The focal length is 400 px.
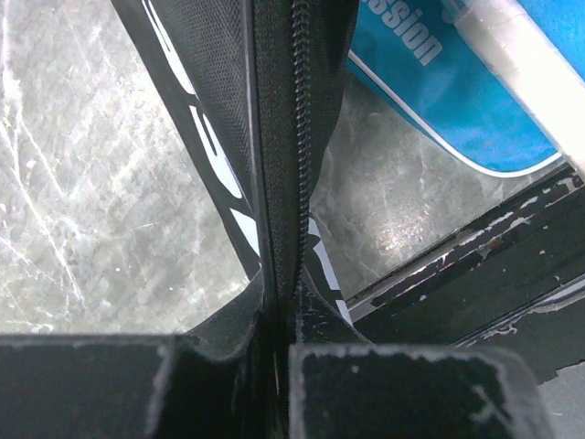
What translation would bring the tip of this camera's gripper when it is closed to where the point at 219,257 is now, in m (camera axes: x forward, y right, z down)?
(0.136, -0.050, 0.009)

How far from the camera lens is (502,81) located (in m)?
0.192

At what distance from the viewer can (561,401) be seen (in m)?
0.261

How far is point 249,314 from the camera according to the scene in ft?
0.302

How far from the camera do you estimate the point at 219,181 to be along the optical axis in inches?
9.98

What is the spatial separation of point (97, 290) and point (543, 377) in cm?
33.3

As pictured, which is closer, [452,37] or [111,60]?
[452,37]

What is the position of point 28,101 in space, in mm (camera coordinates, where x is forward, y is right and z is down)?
(278, -184, -82)

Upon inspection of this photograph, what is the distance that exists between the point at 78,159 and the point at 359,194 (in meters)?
0.200

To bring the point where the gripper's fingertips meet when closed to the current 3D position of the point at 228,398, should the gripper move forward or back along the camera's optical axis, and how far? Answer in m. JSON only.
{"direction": "back", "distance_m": 0.098}

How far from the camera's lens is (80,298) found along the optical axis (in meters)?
0.321

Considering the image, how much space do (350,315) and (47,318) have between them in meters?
0.254

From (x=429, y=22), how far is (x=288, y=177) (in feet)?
0.523

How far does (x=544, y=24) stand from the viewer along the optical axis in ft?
0.619

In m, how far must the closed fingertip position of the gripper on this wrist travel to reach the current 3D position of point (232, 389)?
0.100

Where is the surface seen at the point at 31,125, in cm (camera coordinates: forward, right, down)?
(28.3, -18.5, -6.7)

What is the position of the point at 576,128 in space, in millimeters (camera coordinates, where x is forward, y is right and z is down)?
(183, 136, -43)

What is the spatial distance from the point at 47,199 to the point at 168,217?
98mm

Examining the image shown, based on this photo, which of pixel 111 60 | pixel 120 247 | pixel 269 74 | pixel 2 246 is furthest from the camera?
pixel 2 246

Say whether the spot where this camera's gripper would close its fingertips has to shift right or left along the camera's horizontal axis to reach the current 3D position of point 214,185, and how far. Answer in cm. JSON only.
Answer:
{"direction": "left", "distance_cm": 4.9}

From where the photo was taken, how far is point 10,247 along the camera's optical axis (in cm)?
32.0

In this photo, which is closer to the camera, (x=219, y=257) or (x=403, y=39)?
(x=403, y=39)

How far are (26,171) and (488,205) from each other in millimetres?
323

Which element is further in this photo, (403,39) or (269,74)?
(403,39)

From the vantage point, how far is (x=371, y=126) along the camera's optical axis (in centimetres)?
23.8

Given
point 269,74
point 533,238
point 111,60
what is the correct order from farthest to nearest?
point 111,60 → point 533,238 → point 269,74

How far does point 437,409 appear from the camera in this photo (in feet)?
0.100
